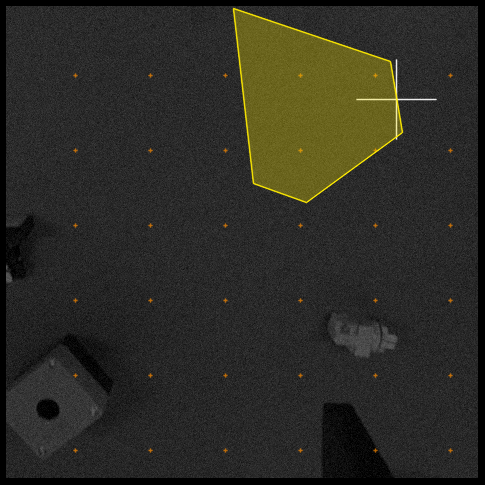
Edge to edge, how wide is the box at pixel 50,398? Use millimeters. 94
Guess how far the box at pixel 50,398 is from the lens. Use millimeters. 530
